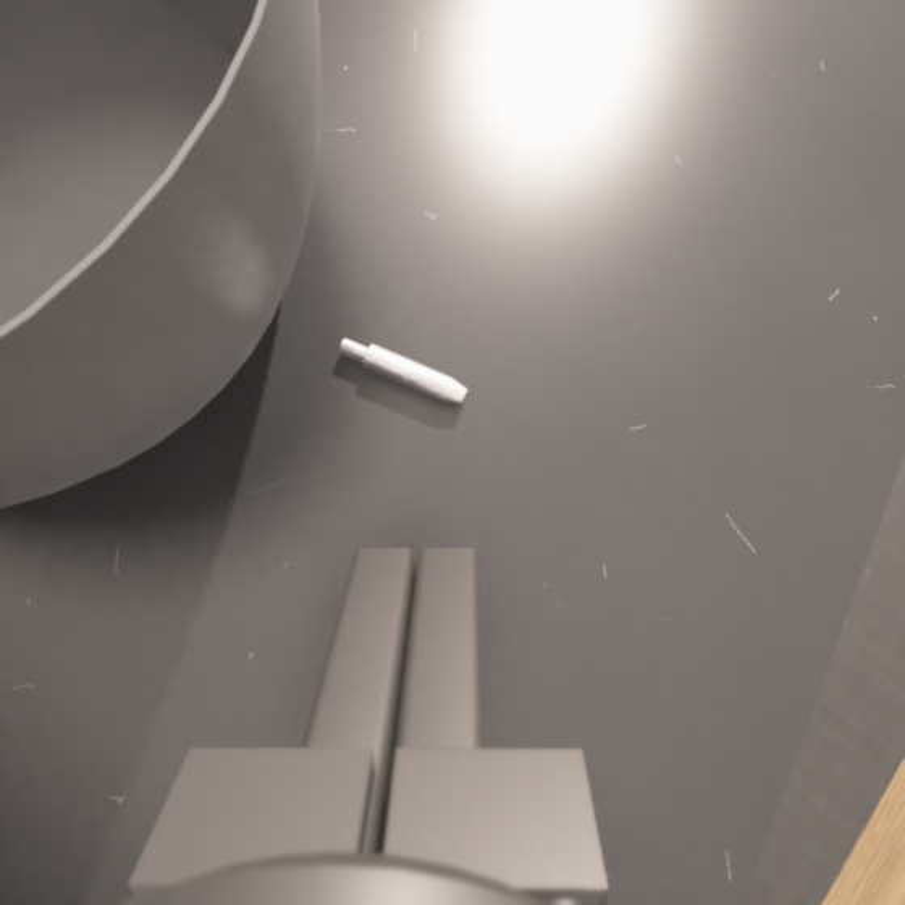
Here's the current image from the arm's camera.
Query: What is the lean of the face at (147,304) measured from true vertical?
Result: 2 degrees
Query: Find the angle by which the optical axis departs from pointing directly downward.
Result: 11 degrees
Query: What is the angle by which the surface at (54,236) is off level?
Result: 0 degrees
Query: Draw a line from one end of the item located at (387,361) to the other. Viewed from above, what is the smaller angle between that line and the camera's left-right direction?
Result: 23 degrees
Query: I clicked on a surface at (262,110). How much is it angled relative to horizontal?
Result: 90 degrees
